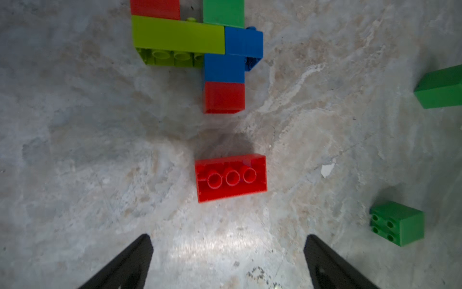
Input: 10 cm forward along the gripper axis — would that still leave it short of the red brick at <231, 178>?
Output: no
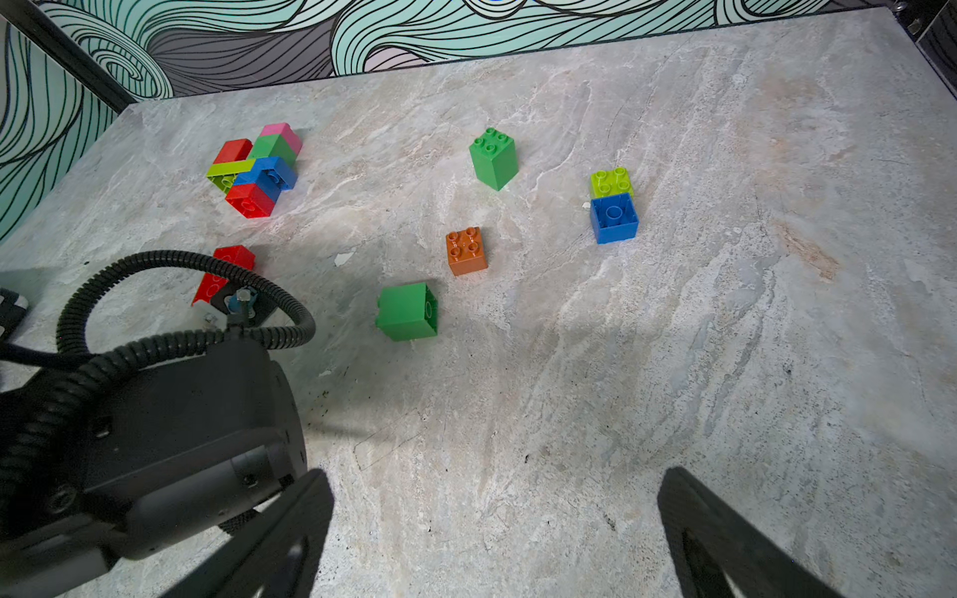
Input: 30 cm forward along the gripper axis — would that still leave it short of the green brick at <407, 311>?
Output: no
